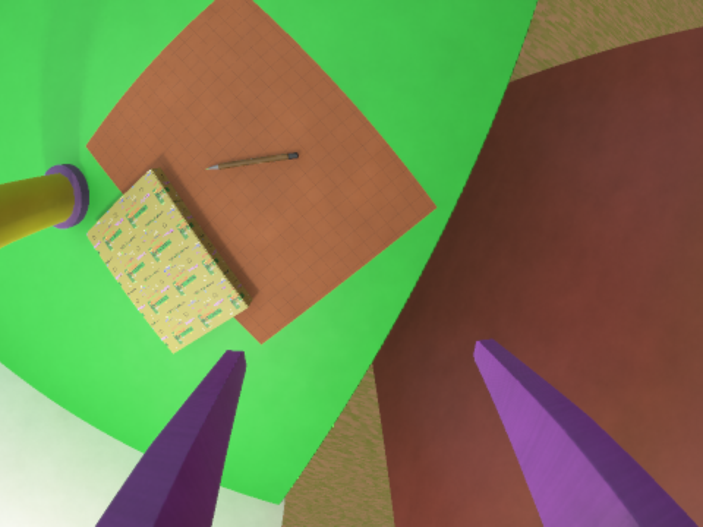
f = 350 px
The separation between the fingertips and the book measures 34 centimetres.
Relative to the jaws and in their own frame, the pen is 9 centimetres left, 5 centimetres up and 28 centimetres forward.
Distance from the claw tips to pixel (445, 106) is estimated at 33 centimetres.
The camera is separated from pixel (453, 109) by 34 centimetres.
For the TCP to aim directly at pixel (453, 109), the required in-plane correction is 13 centimetres right and 12 centimetres up.
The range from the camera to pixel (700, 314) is 21 centimetres.
